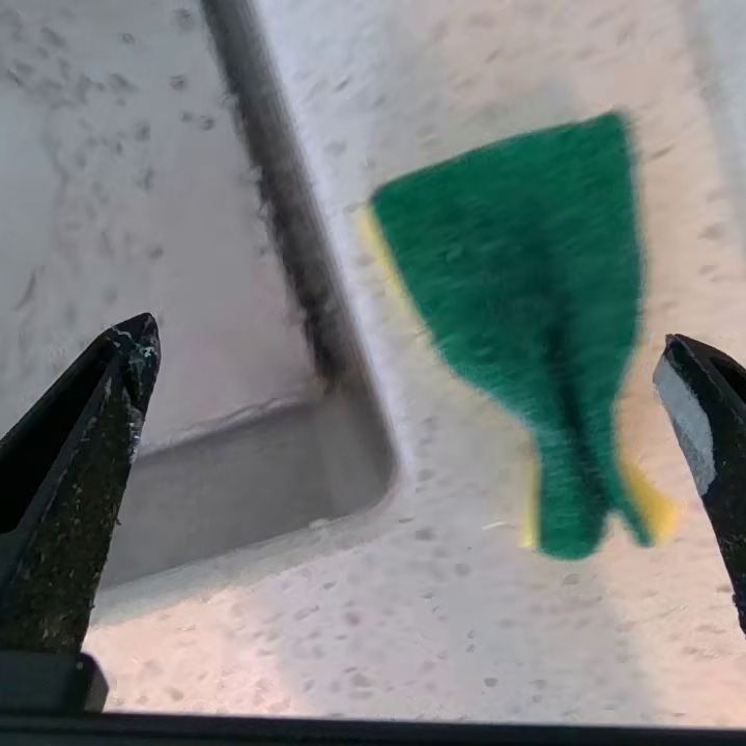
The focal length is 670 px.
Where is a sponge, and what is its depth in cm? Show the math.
Pixel: (526, 300)
Edges: (488, 144), (568, 559)
Apparent size = √((568 - 488)² + (559 - 144)²) = 423 px
Real size ≈ 9.7 cm
Distance = focal length × real size / apparent size = 670 × 9.7 / 423 = 15.4 cm
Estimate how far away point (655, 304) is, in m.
0.167
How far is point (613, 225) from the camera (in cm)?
14.6
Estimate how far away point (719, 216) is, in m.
0.167
